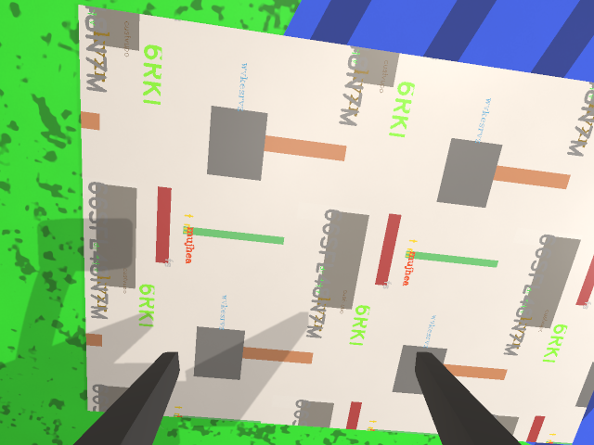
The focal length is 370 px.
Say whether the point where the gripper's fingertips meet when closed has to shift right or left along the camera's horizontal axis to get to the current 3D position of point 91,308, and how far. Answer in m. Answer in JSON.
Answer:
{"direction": "left", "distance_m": 0.109}

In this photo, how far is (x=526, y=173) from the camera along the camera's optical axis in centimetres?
18.7

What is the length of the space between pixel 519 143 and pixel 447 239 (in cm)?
5.8

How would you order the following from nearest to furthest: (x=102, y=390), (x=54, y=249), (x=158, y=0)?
(x=158, y=0) → (x=54, y=249) → (x=102, y=390)

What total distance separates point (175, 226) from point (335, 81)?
0.10 m

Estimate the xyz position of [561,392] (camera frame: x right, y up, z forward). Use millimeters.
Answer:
(159, -103, 225)

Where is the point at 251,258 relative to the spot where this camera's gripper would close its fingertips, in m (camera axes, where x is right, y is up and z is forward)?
(-0.023, 0.028, 0.069)

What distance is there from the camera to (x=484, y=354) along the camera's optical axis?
0.706ft

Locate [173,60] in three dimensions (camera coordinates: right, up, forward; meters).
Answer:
(-0.055, 0.072, 0.166)

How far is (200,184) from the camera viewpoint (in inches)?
7.14

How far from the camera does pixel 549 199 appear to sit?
0.628ft

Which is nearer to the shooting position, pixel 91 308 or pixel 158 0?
pixel 158 0

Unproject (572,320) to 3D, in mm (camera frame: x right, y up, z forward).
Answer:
(156, -56, 212)

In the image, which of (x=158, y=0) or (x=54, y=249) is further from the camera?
(x=54, y=249)

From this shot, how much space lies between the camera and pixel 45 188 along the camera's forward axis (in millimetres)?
180

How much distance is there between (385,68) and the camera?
171 millimetres

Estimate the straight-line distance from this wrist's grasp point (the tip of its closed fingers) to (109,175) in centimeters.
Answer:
12.6

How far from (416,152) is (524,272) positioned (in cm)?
9.2

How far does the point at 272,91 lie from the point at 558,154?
144mm

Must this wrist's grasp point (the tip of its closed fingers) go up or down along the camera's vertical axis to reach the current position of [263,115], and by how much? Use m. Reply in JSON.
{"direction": "up", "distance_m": 0.096}

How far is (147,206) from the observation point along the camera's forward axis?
183mm

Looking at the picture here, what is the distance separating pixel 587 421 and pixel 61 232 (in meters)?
0.33

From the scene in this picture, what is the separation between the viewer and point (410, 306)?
20.5 cm

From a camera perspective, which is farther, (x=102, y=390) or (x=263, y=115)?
(x=102, y=390)

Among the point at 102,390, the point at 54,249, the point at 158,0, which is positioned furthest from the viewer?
the point at 102,390

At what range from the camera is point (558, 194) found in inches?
7.52

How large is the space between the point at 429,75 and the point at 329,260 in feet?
0.33
